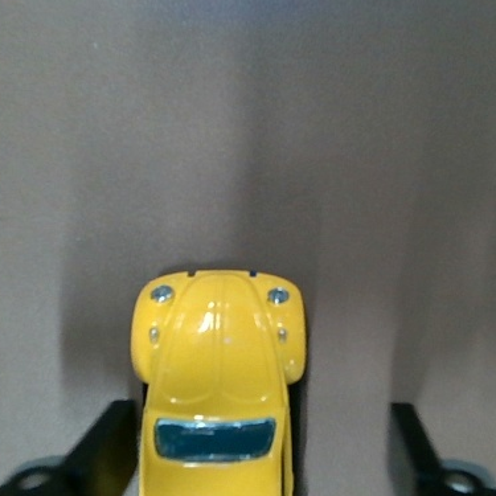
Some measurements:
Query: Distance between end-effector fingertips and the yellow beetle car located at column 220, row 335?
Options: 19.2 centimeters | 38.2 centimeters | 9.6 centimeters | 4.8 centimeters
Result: 4.8 centimeters
